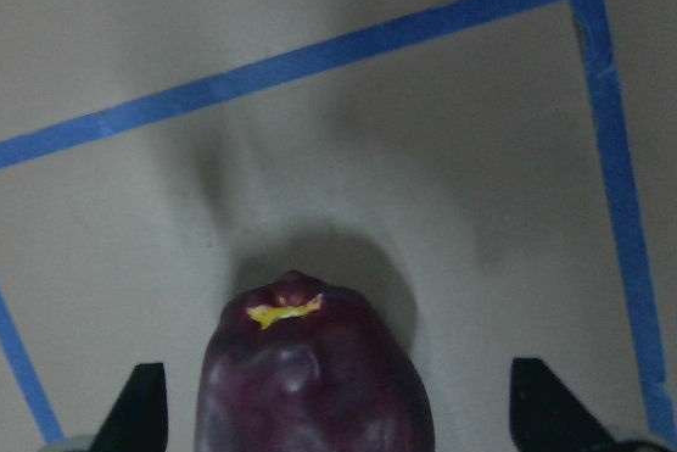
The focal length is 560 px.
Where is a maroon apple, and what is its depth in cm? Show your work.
Location: (307, 378)
Endpoints: (203, 365), (413, 365)
Size in pixels = 413 - 203 = 210 px
Physical size ≈ 6.7 cm
Depth = focal length · physical size / size in pixels = 560 · 6.7 / 210 = 17.9 cm
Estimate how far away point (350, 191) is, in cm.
20.2
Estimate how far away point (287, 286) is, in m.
0.188
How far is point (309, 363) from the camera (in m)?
0.165
